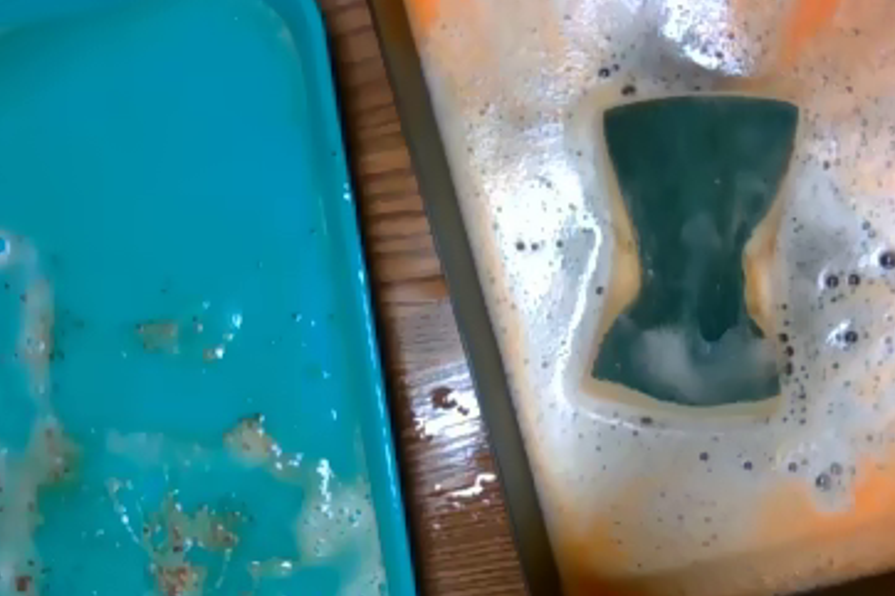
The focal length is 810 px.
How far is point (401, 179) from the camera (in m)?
0.264
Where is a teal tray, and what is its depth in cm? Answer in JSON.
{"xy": [33, 382], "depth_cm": 27.8}
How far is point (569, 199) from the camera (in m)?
0.249
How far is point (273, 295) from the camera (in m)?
0.267
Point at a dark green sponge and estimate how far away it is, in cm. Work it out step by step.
Pixel: (700, 251)
Edges: (688, 404), (700, 98)
Size in the image = √((700 − 688)² + (404 − 98)²) = 306 px
Real size ≈ 8.9 cm
Distance from the camera = focal length × real size ÷ size in the image = 810 × 8.9 ÷ 306 = 23.6 cm
